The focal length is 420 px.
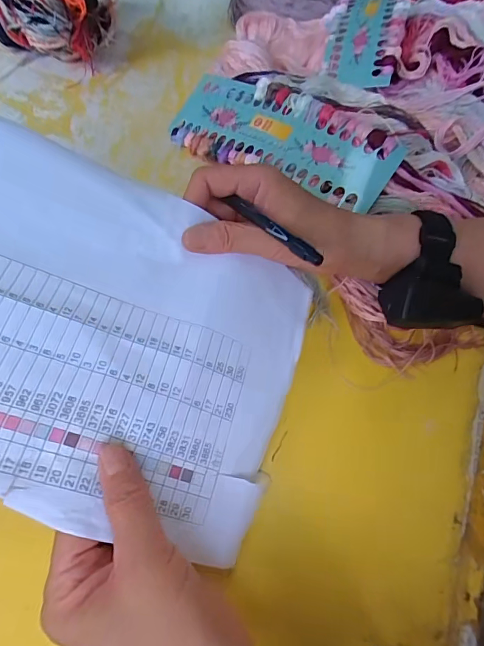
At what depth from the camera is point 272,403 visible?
27.7cm

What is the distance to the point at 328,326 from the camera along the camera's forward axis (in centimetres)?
34.7

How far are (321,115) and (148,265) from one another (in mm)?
241

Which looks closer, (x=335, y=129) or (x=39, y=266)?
(x=39, y=266)

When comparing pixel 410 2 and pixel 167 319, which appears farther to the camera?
pixel 410 2

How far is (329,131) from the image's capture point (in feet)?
1.287

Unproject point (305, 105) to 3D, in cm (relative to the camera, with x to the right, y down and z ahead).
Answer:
(6.0, -20.7, 39.8)

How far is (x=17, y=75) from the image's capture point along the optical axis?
525mm

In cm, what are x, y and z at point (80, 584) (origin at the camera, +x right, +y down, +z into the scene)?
(-7.2, 11.7, 18.8)

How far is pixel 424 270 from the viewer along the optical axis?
0.291m

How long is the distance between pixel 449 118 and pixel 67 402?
1.562 feet

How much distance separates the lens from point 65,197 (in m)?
0.261

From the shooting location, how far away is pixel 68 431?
0.696 ft

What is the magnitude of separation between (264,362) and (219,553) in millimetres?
116

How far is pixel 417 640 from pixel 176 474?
0.167 metres

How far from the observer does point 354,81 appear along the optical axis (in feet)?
1.587

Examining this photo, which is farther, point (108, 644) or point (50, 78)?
point (50, 78)

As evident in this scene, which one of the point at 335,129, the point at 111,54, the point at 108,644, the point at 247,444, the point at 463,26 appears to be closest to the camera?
the point at 108,644

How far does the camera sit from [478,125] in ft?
1.461

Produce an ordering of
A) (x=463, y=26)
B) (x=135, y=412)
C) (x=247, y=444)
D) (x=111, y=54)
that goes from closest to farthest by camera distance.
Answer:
1. (x=135, y=412)
2. (x=247, y=444)
3. (x=463, y=26)
4. (x=111, y=54)

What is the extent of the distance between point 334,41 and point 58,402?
0.529 meters

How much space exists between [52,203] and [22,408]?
126 mm

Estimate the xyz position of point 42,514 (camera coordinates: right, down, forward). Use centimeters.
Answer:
(-9.4, 9.0, 19.7)
